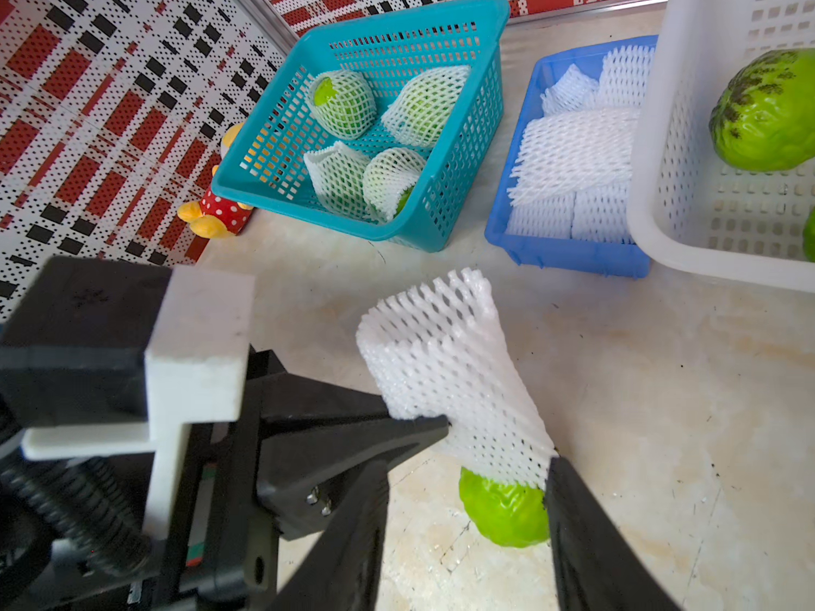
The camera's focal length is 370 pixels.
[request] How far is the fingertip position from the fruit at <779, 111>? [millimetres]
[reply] 292 millimetres.
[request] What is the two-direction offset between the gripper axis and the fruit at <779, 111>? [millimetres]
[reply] Right by 204 millimetres / up by 73 millimetres.
